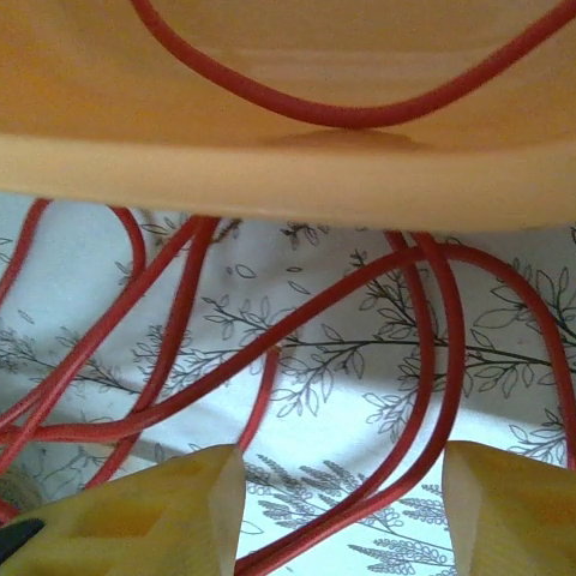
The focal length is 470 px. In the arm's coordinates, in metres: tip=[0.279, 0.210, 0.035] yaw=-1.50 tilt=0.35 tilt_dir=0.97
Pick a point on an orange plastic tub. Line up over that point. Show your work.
Orange plastic tub: pixel (85, 83)
Going straight down, the gripper lands at: (368, 413)
Error right in the picture: about -0.058 m
Error up in the picture: about 0.077 m
Picture right, in the arm's axes = (cos(yaw), sin(yaw)) = (cos(-1.50), sin(-1.50)) = (0.071, -0.997)
Picture up, in the arm's axes = (-sin(yaw), cos(yaw)) = (0.997, 0.071)
Move = error right * picture right + error up * picture up = -0.058 * (0.071, -0.997) + 0.077 * (0.997, 0.071) = (0.073, 0.063) m
Target = tip + move = (0.279, 0.210) + (0.073, 0.063) = (0.352, 0.273) m
Length of the move = sqrt(0.073^2 + 0.063^2) = 0.096 m
Lined up already (within 0.02 m)? 0.096 >= 0.02, so no
